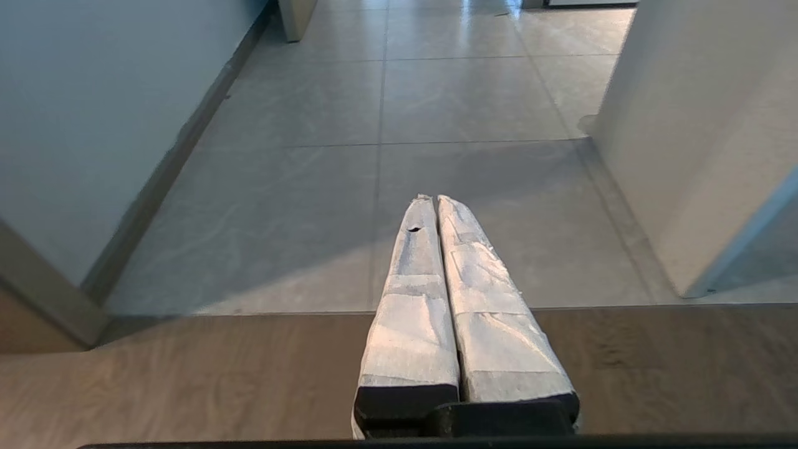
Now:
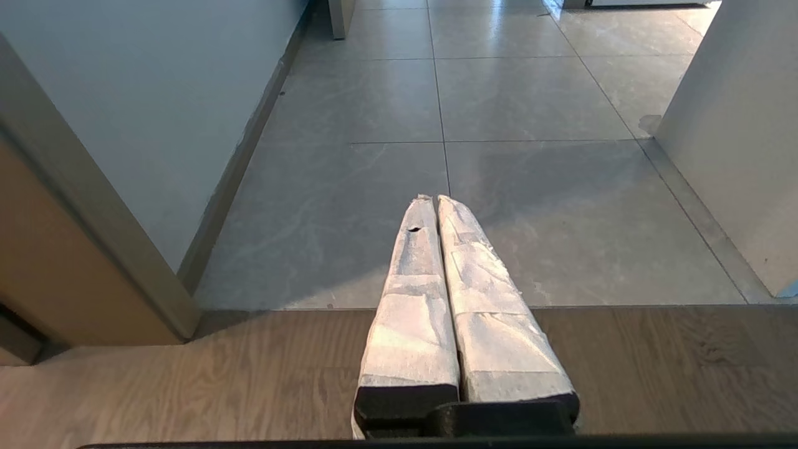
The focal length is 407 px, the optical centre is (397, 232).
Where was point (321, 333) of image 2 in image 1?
[225, 338]
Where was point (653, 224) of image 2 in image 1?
[574, 226]
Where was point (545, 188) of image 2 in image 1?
[473, 190]
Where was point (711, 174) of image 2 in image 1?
[633, 175]
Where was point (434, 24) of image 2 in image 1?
[391, 25]
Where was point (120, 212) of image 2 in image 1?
out of view
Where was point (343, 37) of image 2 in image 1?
[297, 40]
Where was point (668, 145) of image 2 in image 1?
[601, 145]
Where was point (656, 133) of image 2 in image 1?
[592, 133]
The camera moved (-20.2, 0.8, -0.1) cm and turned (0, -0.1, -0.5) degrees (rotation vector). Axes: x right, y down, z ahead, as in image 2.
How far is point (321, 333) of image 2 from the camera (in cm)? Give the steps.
Same point in image 1: (225, 338)
Lens distortion: small
Corrected for the turn = (225, 338) rotated by (0, 0.1, 0.5) degrees = (225, 336)
Shift in x = 225 - 321 = -96 px
Pixels from centre = 225 - 397 = -172 px
Depth = (focal length × move right - pixels from centre × move ahead) / shift = (407 × (-20.2) - (-172) × (-0.1)) / (-96) = (-8221.4 - 17.2) / (-96) = -8238.6 / (-96) = 85.8 cm
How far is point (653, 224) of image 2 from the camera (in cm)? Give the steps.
Same point in image 1: (574, 226)
Lens distortion: small
Corrected for the turn = (574, 226) rotated by (0, 0.1, 0.5) degrees = (575, 228)
Shift in x = 575 - 653 = -78 px
Pixels from centre = 575 - 397 = 178 px
Depth = (focal length × move right - pixels from centre × move ahead) / shift = (407 × (-20.2) - 178 × (-0.1)) / (-78) = (-8221.4 - (-17.8)) / (-78) = -8203.6 / (-78) = 105.2 cm
